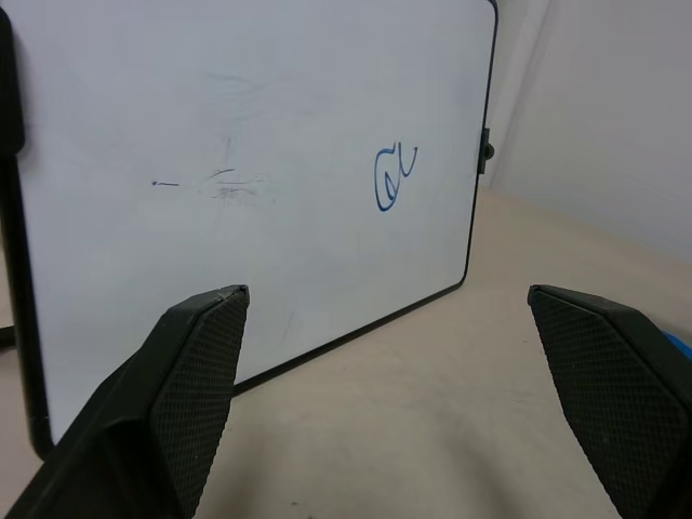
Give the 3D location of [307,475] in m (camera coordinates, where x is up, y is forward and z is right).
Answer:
(-0.070, 0.138, -0.012)

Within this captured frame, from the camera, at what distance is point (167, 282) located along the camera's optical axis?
122 mm

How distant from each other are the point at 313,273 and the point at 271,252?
24 mm

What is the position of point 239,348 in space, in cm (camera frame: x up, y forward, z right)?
(-2.0, 9.8, -2.5)

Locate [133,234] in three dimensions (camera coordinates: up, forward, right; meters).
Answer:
(0.007, 0.111, -0.056)

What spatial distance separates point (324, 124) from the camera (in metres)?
0.15

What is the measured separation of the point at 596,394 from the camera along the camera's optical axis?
7.6 centimetres

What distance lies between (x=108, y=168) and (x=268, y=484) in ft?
0.34

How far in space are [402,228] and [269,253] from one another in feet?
0.27

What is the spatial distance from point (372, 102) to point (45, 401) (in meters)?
0.15

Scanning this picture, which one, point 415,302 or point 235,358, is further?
point 415,302

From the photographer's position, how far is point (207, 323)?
0.08m

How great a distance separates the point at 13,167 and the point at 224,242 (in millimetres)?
57

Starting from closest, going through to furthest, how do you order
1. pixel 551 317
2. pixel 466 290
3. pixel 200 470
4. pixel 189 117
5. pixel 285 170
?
pixel 200 470
pixel 551 317
pixel 189 117
pixel 285 170
pixel 466 290

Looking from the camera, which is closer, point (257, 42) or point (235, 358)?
point (235, 358)

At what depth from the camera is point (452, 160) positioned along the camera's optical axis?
0.23 meters

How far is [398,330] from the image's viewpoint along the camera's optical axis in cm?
22.0

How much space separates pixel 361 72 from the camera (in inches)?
6.42

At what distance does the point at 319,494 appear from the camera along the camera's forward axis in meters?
0.13

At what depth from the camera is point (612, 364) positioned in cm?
7.2

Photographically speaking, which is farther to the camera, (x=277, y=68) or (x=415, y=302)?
(x=415, y=302)

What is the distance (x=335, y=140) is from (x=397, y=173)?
44 mm

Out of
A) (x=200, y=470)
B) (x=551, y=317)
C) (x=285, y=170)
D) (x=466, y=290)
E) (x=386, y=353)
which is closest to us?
(x=200, y=470)
